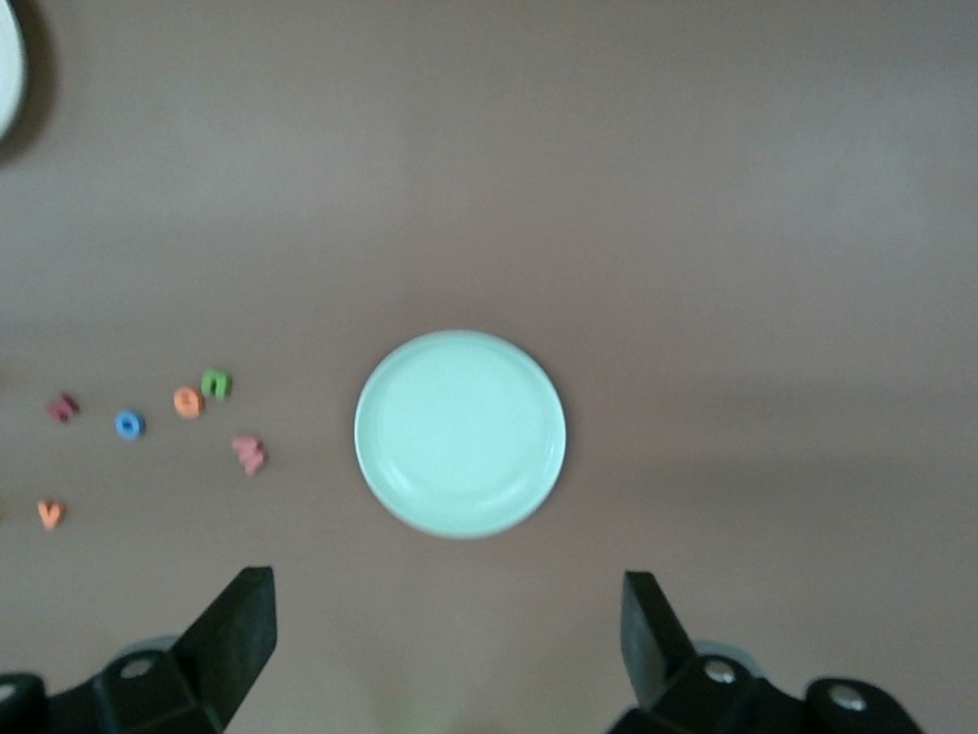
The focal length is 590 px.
### need width of the round pale mint-green plate @ (460, 431)
Roughly is fine. Write numbers in words.
One hundred ninety-eight millimetres

